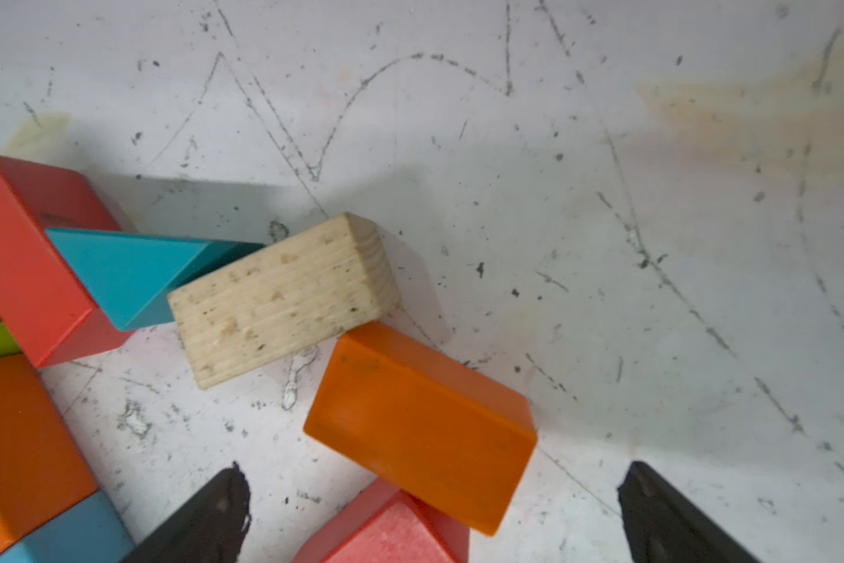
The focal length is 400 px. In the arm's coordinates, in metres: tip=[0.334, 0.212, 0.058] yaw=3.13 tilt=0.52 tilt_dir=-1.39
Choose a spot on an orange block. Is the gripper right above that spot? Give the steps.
Orange block: at (420, 419)
Where the gripper would land: (436, 467)
Offset right in the picture ≈ -0.005 m
Offset up in the picture ≈ 0.012 m
Picture right, in the arm's axes = (cos(yaw), sin(yaw)) = (cos(3.13), sin(3.13)) = (-1.000, 0.012)
Picture up, in the arm's axes = (-sin(yaw), cos(yaw)) = (-0.012, -1.000)
Move = offset right · picture right + offset up · picture up = -0.005 · (-1.000, 0.012) + 0.012 · (-0.012, -1.000) = (0.005, -0.012) m
New position = tip + move = (0.334, 0.212) + (0.005, -0.012) = (0.339, 0.200) m
Length of the move = √(0.005² + (-0.012)²) = 0.013 m
Lined up (within 0.02 m)? 0.013 < 0.02, so yes
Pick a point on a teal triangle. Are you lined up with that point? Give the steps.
Teal triangle: at (127, 267)
Where the gripper would land: (436, 467)
Offset right in the picture ≈ -0.093 m
Offset up in the picture ≈ 0.050 m
Picture right, in the arm's axes = (cos(yaw), sin(yaw)) = (cos(3.13), sin(3.13)) = (-1.000, 0.012)
Picture up, in the arm's axes = (-sin(yaw), cos(yaw)) = (-0.012, -1.000)
Move = offset right · picture right + offset up · picture up = -0.093 · (-1.000, 0.012) + 0.050 · (-0.012, -1.000) = (0.092, -0.051) m
New position = tip + move = (0.334, 0.212) + (0.092, -0.051) = (0.426, 0.161) m
Length of the move = √(0.092² + (-0.051)²) = 0.105 m
Lined up (within 0.02 m)? 0.105 ≥ 0.02, so no
